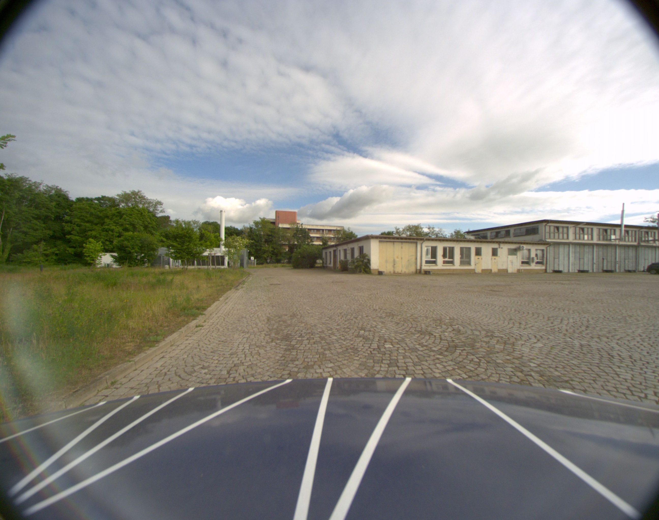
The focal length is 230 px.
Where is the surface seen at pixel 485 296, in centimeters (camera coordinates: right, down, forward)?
(674, 150, 1005)

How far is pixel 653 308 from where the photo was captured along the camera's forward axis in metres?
7.72

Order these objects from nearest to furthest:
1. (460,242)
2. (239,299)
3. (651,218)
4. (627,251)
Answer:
(239,299)
(460,242)
(627,251)
(651,218)

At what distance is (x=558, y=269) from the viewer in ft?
108

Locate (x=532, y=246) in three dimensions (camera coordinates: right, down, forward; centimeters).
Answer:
(2702, -213, 3099)

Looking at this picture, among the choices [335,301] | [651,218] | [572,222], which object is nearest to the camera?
[335,301]

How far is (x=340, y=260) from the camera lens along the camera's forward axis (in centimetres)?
3663

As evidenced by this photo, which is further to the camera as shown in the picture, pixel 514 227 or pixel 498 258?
pixel 514 227

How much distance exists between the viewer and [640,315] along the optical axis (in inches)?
264

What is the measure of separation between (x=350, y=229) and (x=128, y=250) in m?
57.9

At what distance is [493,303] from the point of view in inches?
335

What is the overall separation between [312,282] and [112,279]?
11.6 meters

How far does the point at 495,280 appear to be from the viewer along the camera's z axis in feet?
65.7

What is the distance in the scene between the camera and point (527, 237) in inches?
1345

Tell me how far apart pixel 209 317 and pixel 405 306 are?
645 centimetres

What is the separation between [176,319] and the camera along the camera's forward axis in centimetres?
621

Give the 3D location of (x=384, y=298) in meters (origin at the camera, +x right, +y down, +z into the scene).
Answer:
(2.30, 1.54, 9.88)

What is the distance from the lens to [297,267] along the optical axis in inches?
1695

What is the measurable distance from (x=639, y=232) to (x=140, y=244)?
76.5 meters

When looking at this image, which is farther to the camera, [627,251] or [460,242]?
[627,251]

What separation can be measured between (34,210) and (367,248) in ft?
223

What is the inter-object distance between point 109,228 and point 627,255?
292 feet

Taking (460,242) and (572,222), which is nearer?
(460,242)
